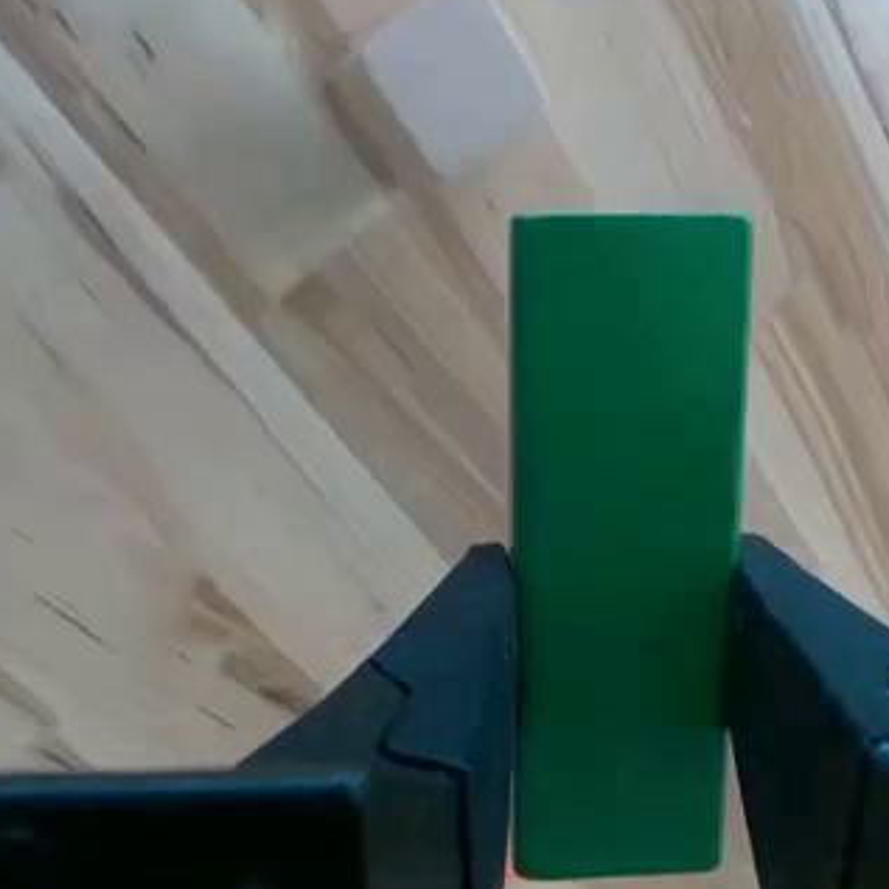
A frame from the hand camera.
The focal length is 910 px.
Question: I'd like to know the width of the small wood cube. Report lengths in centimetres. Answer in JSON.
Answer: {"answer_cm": 3.6}

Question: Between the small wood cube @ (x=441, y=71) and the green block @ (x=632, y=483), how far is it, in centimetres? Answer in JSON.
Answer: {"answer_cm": 15.3}

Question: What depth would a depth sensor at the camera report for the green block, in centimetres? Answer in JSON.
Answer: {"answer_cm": 9.2}

